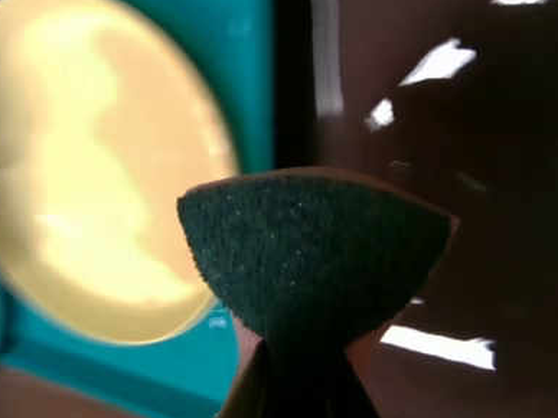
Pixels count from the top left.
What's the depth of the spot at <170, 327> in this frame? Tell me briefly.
The camera is separated from the spot at <170, 327> by 26.5 centimeters.
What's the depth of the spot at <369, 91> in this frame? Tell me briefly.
The camera is separated from the spot at <369, 91> by 18.5 centimeters.
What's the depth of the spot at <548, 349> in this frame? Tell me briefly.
The camera is separated from the spot at <548, 349> by 19.0 centimeters.
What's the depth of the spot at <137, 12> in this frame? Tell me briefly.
The camera is separated from the spot at <137, 12> by 21.5 centimeters.
